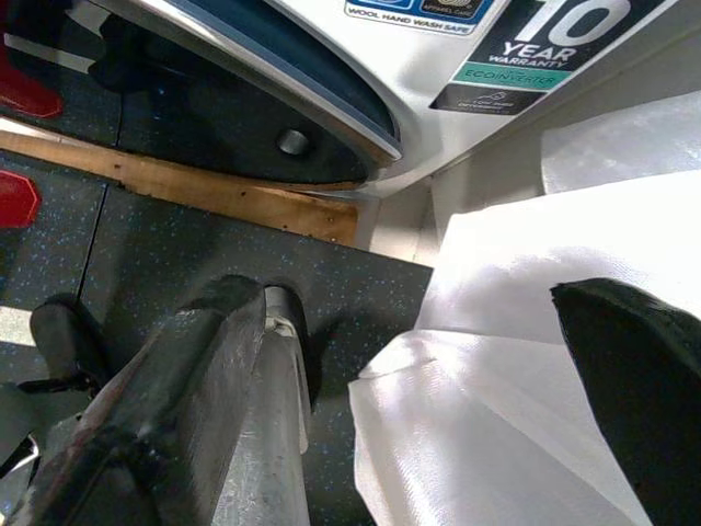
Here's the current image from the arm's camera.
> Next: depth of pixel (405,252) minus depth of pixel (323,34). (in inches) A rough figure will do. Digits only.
25
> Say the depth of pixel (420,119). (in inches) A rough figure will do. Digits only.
10
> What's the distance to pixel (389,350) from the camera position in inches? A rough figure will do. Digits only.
13
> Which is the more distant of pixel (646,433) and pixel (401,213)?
pixel (401,213)
